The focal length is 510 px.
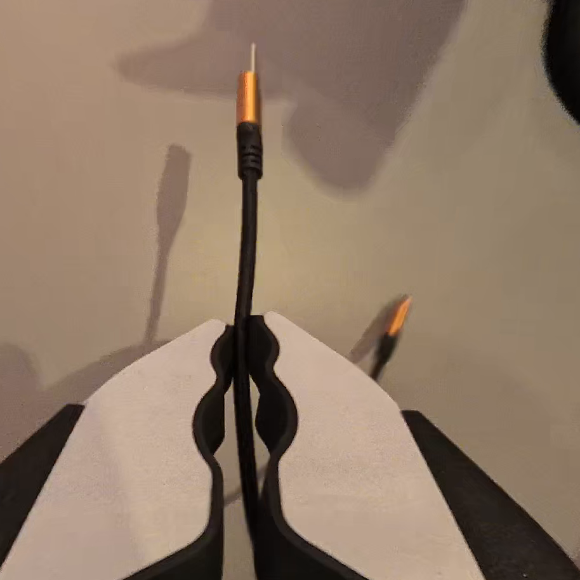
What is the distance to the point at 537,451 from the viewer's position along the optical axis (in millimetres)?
275

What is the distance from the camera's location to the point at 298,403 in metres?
0.09

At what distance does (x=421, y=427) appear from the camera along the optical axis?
9.1cm

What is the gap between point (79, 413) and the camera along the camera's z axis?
88 millimetres

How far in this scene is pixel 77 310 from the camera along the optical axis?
20.9 centimetres

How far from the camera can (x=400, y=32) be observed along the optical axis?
0.26 meters

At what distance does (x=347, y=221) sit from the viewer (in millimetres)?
250

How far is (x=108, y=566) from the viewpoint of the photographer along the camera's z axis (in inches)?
2.38

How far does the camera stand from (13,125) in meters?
0.21

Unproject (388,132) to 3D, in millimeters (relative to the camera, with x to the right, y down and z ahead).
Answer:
(45, -71, 259)
